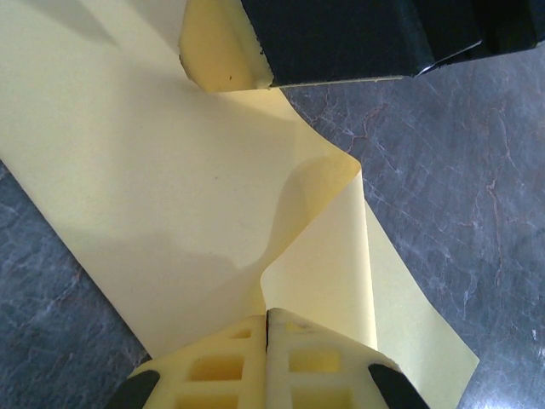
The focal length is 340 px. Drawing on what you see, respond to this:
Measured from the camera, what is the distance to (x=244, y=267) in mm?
107

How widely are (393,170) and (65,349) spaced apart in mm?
145

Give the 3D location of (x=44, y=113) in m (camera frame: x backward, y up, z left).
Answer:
(-0.092, 0.025, 0.062)

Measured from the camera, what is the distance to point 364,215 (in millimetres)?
140

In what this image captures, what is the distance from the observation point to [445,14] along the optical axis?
0.072 meters

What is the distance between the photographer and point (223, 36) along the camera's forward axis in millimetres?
82

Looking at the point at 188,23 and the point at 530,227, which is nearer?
the point at 188,23

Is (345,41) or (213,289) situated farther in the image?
(213,289)

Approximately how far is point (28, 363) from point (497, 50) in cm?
12.7

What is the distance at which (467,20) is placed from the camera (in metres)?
0.072

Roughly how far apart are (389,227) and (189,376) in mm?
111

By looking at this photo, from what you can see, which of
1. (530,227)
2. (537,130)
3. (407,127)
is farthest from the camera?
(537,130)

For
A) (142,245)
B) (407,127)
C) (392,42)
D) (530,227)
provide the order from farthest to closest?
(530,227), (407,127), (142,245), (392,42)

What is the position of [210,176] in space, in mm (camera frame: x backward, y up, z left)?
(-111, 9, 19)

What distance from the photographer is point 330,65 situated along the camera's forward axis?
0.247 feet

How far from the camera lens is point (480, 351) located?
15.2 centimetres

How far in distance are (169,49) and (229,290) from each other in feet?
0.282

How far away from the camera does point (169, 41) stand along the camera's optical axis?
0.119 meters

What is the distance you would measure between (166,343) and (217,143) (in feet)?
0.214

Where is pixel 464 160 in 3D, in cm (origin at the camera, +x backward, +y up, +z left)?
(-19.6, 2.6, -11.6)

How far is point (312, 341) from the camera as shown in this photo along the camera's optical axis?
7.0cm

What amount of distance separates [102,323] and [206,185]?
0.049 meters

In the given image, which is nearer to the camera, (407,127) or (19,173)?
(19,173)
